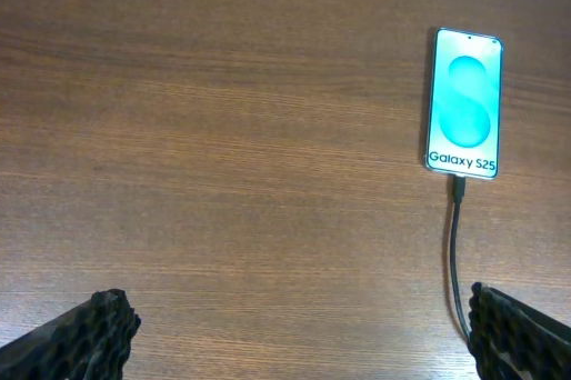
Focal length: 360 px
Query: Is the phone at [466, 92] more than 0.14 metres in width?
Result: No
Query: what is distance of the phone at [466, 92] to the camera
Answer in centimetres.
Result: 34.7 centimetres
